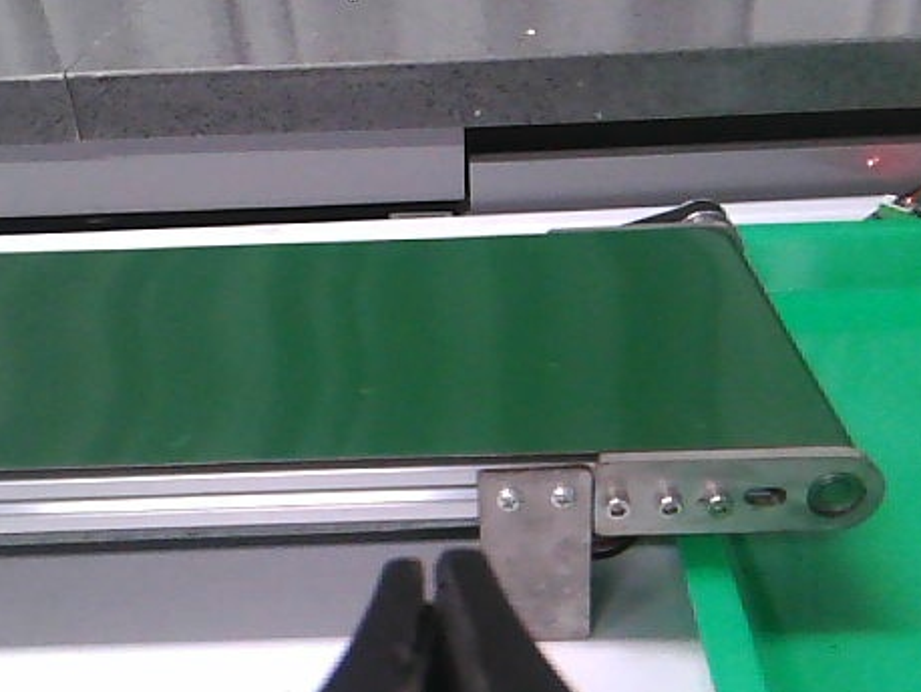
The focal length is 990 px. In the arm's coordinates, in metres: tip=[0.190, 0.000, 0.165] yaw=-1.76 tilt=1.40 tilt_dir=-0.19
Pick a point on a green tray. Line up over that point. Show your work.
Green tray: pixel (895, 654)
Going straight down, the gripper lands: below the image
Gap right in the image ≈ 0.135 m
Gap up in the image ≈ 0.131 m
Image right, in the arm's axes = (cos(yaw), sin(yaw)) = (cos(-1.76), sin(-1.76)) = (-0.188, -0.982)
Image up, in the arm's axes = (-sin(yaw), cos(yaw)) = (0.982, -0.188)
Move = gap right × image right + gap up × image up = 0.135 × (-0.188, -0.982) + 0.131 × (0.982, -0.188) = (0.103, -0.157) m
Target = tip + move = (0.190, 0.000) + (0.103, -0.157) = (0.293, -0.157) m
Distance to move = √(0.103² + (-0.157)²) = 0.188 m
Lined up to begin with (within 0.02 m)? 0.188 ≥ 0.02, so no
